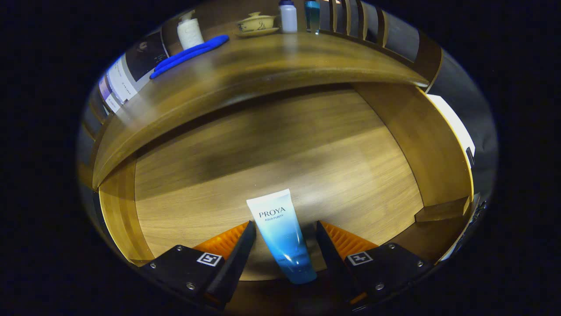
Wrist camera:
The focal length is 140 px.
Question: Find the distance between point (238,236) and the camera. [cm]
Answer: 11.1 cm

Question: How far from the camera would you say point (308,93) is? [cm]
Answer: 20.2 cm

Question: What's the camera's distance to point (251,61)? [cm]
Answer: 8.0 cm

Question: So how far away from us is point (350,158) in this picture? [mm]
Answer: 164 mm

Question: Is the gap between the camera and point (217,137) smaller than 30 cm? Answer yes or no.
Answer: yes

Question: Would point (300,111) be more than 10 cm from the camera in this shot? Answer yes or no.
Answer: yes

